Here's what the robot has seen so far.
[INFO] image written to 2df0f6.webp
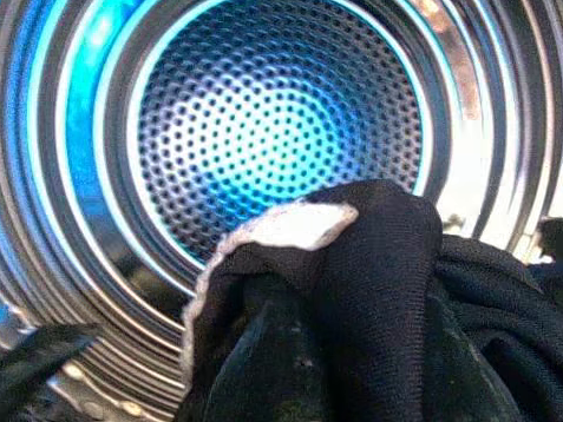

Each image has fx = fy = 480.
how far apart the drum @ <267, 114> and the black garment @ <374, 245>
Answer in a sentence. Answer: The black garment @ <374, 245> lies at a distance from the drum @ <267, 114> of about 457 mm.
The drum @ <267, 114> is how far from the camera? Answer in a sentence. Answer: The camera's distance to the drum @ <267, 114> comes out to 520 mm.
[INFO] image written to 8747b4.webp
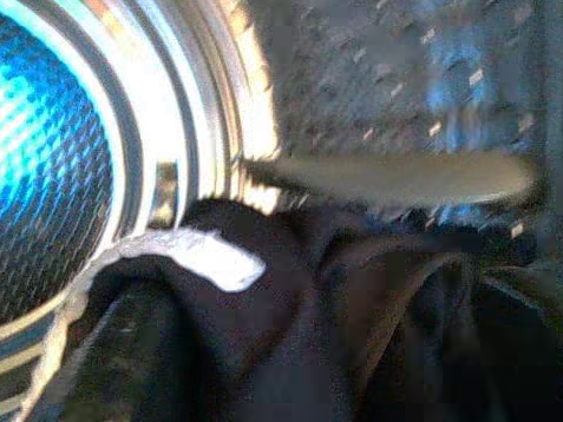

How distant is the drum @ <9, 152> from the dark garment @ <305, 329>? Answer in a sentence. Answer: The distance from the dark garment @ <305, 329> to the drum @ <9, 152> is 437 mm.
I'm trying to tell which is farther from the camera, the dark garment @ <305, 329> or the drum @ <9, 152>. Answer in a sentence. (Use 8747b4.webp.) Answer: In terms of distance to the camera, between the dark garment @ <305, 329> and the drum @ <9, 152> the larger belongs to the drum.
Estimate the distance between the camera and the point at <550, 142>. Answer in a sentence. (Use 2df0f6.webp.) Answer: Measured from the camera, the point at <550, 142> is 478 mm away.
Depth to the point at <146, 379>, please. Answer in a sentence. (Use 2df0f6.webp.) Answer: The depth of the point at <146, 379> is 397 mm.
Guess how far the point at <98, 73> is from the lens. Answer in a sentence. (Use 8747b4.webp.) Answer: From where the picture was taken, the point at <98, 73> is about 460 mm away.
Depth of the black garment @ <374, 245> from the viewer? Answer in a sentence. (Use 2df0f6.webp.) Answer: Along the camera's viewing axis, the black garment @ <374, 245> is 77 mm out.
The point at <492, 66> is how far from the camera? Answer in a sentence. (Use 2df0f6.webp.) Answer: The estimated depth of the point at <492, 66> from the camera is 491 mm.
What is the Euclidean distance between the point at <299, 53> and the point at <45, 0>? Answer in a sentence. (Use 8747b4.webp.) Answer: distance from the point at <299, 53> to the point at <45, 0> is roughly 225 mm
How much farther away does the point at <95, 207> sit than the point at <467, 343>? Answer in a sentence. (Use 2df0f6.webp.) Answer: Subtracting the depth of the point at <467, 343> from that of the point at <95, 207> gives 386 mm.
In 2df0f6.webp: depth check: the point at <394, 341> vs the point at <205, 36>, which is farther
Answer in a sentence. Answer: Seen from the camera, of the point at <394, 341> and the point at <205, 36> the further one is the point at <205, 36>.
